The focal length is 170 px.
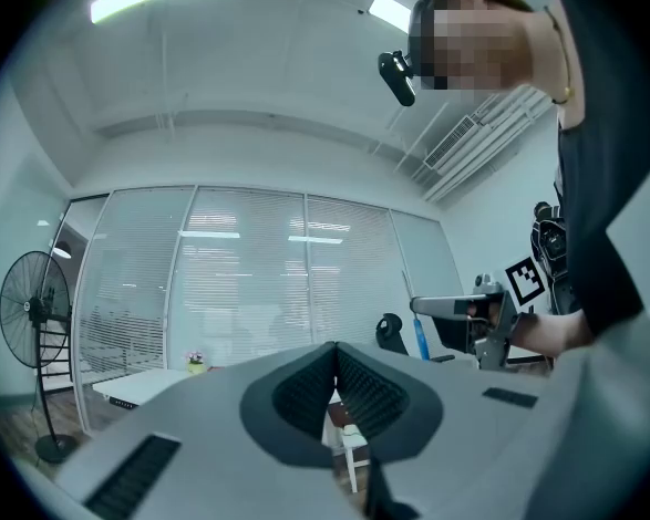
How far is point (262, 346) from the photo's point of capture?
3.422ft

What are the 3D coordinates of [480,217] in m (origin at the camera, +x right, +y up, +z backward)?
(2.109, 0.578, -1.721)

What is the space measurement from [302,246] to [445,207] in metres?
2.384

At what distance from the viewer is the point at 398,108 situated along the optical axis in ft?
5.004

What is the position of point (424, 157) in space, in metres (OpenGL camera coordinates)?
(1.532, 1.591, -2.086)

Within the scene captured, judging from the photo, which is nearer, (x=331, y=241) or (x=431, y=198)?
(x=331, y=241)

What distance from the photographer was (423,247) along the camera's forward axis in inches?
72.59

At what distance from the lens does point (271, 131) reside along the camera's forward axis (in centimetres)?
178.1

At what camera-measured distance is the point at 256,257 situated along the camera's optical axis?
124.3 cm

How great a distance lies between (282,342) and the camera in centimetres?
109.0

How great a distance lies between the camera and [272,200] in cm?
145.4

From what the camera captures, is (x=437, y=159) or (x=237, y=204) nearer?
(x=237, y=204)

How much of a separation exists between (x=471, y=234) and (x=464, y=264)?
44.6cm

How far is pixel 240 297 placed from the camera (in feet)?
3.657

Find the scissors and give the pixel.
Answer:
(420, 338)

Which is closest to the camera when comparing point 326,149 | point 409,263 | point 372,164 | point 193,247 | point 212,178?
point 193,247

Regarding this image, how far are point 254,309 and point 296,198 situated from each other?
1.054 metres

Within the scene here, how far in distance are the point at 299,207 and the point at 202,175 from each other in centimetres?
101.7
